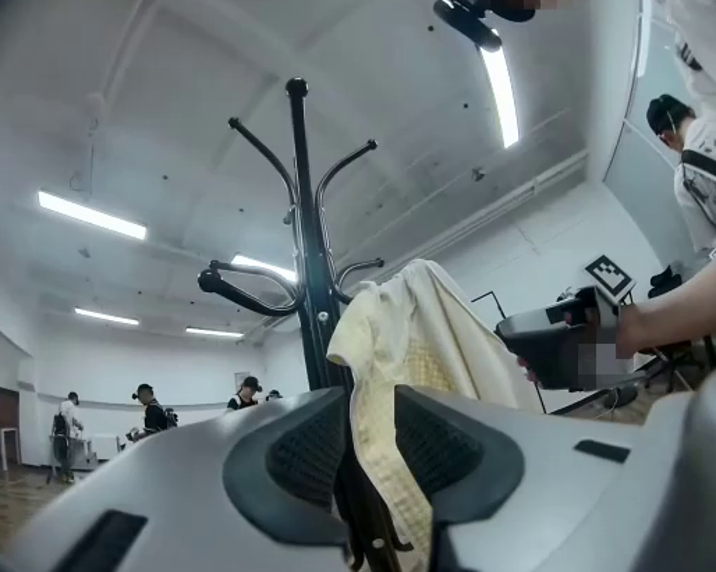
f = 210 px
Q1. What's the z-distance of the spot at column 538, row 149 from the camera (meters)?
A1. Maybe 2.205 meters.

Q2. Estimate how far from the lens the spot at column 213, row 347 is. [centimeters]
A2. About 473.5 centimeters.

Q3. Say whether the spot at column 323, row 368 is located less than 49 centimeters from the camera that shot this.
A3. yep

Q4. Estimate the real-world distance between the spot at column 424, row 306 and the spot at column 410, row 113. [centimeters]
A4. Just about 290.8 centimeters.

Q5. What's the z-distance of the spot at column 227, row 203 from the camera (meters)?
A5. It's about 2.470 meters away.

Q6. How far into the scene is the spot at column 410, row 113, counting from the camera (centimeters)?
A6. It's about 210.6 centimeters away.

